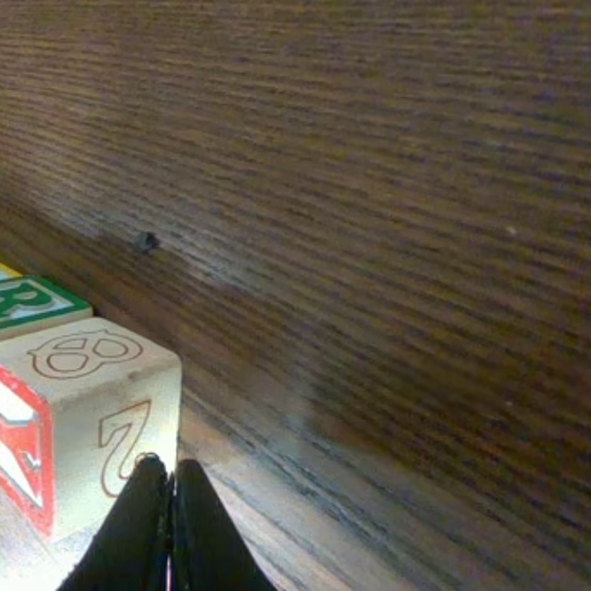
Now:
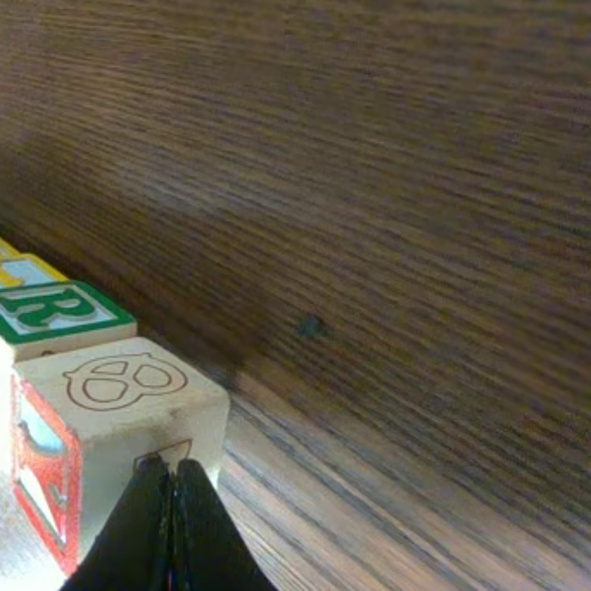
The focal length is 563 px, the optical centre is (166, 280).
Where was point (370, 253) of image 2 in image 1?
[179, 164]
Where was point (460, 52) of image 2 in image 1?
out of view
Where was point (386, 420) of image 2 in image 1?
[207, 320]
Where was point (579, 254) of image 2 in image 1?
[315, 130]
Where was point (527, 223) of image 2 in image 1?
[278, 110]
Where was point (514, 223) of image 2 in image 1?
[269, 113]
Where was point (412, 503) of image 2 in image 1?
[233, 396]
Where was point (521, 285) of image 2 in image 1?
[281, 169]
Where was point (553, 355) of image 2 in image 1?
[310, 228]
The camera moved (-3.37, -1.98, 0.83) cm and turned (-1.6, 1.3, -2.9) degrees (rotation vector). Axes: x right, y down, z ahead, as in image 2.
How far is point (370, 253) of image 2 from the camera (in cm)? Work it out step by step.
Match in image 1: (179, 164)
Lens distortion: small
Without the rotation = (179, 164) rotated by (1.6, -1.3, 2.9) degrees = (173, 148)
Shift in x = 173 - 370 = -197 px
Pixels from centre = 173 - 166 = 7 px
Depth = (focal length × move right - pixels from centre × move ahead) / shift = (563 × (-3.37) - 7 × 0.83) / (-197) = (-1897.31 - 5.81) / (-197) = -1903.12 / (-197) = 9.7 cm
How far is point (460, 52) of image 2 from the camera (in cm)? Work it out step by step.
Match in image 1: out of view, so can't triangulate
Depth by eye ≈ 8.0 cm
